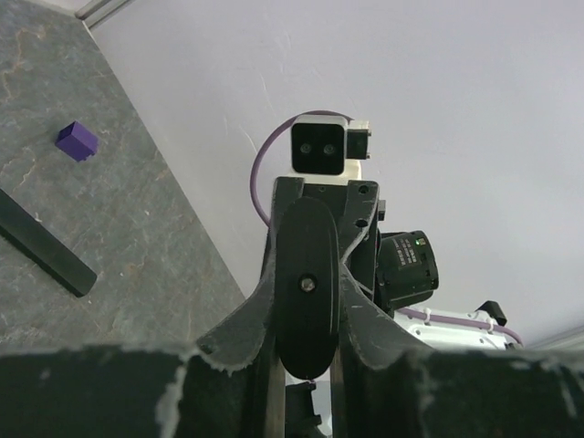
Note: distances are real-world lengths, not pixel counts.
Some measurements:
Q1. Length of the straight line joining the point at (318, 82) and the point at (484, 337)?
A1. ~0.534m

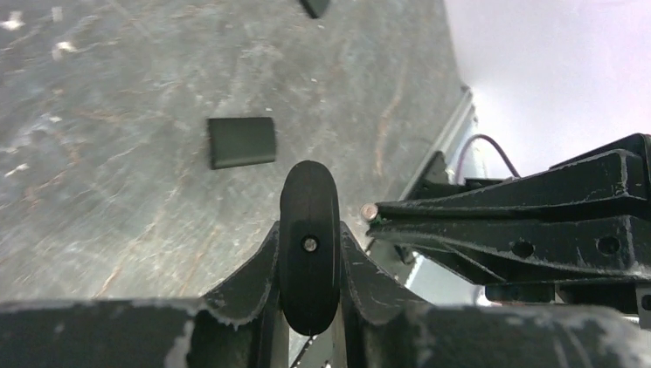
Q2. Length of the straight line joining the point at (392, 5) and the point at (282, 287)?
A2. ~0.498m

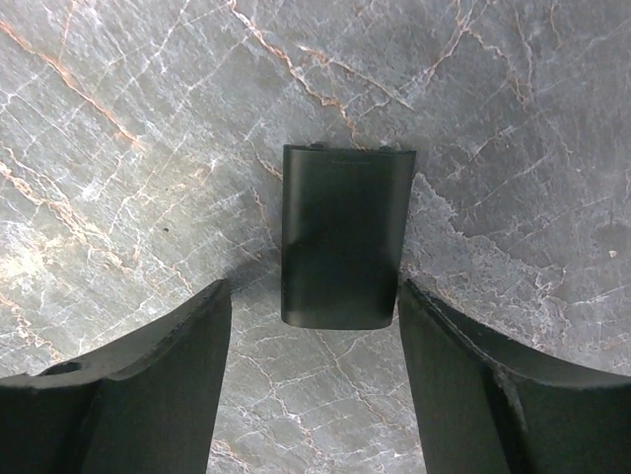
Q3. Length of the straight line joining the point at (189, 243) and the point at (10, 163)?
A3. ~0.058m

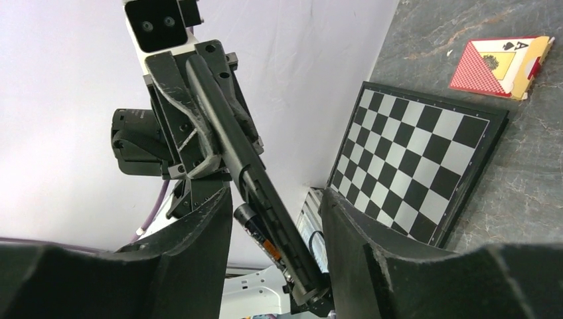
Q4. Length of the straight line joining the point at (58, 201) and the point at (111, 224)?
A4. ~0.123m

